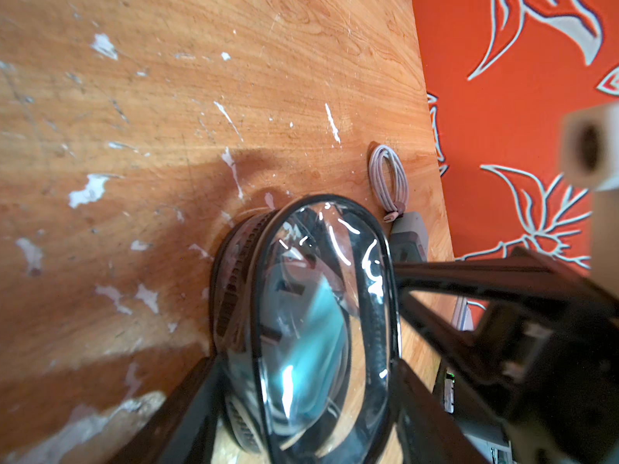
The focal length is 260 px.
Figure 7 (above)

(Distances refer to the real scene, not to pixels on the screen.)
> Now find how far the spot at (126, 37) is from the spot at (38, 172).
approximately 5.2 cm
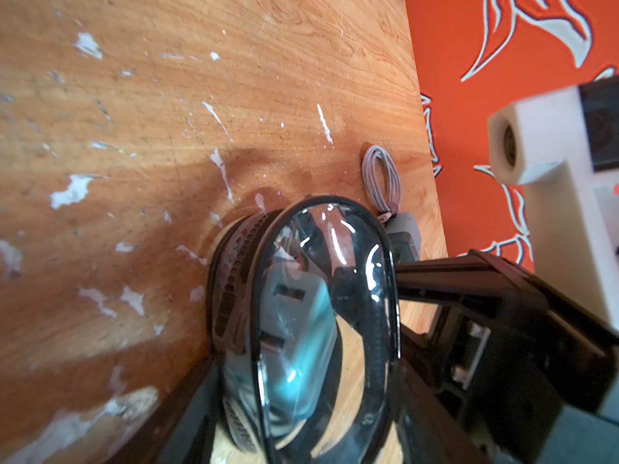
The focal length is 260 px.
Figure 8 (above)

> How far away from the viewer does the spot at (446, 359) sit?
approximately 13.3 cm
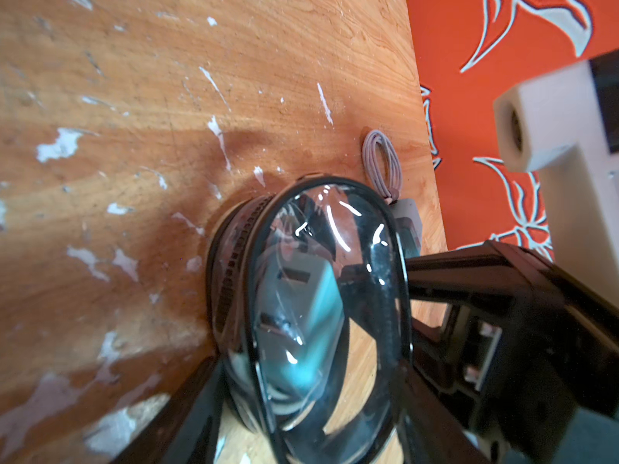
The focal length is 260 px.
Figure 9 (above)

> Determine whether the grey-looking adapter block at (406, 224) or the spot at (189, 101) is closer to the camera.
the spot at (189, 101)
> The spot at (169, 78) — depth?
approximately 9.5 cm
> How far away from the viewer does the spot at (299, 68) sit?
approximately 16.4 cm
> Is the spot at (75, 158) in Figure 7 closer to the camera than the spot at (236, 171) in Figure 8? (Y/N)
Y
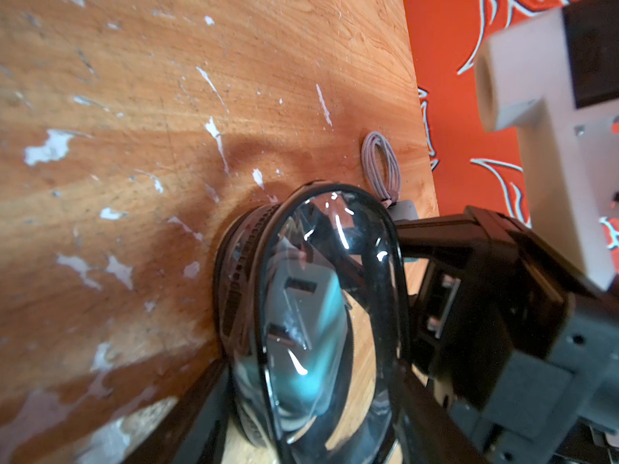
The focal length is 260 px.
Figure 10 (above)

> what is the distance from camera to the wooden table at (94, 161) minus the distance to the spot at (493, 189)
approximately -44.8 cm
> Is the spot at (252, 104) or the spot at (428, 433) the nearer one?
the spot at (428, 433)
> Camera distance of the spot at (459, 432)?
approximately 6.3 cm
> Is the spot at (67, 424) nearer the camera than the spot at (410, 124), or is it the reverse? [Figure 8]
the spot at (67, 424)
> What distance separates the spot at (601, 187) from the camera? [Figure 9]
approximately 9.1 cm
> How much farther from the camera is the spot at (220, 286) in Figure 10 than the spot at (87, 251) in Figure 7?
2.4 cm
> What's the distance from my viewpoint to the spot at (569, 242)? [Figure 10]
approximately 9.9 cm
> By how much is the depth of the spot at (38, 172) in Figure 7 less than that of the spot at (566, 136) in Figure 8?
3.5 cm
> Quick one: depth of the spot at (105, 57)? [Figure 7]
approximately 8.1 cm
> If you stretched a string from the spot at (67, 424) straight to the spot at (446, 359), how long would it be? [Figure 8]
approximately 14.7 cm
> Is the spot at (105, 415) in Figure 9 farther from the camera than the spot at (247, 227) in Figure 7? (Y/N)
N
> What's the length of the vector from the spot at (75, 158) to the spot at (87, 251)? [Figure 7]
approximately 2.5 cm
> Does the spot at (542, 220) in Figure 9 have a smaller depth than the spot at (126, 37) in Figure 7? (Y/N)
N
